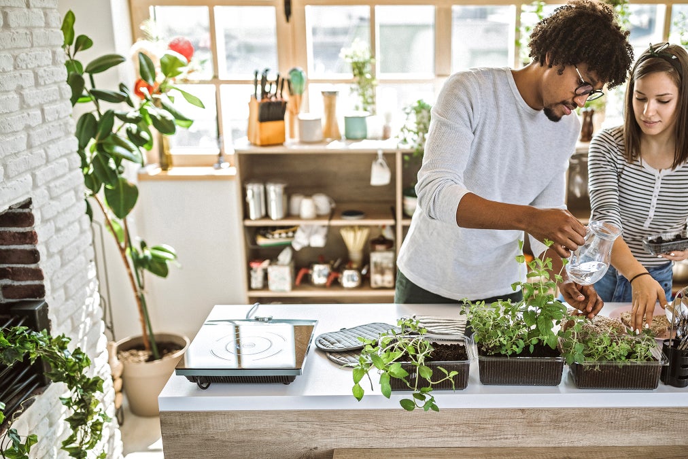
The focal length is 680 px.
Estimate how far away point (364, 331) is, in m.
1.653
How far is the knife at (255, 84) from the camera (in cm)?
318.2
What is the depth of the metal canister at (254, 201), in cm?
329.3
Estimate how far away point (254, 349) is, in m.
1.516
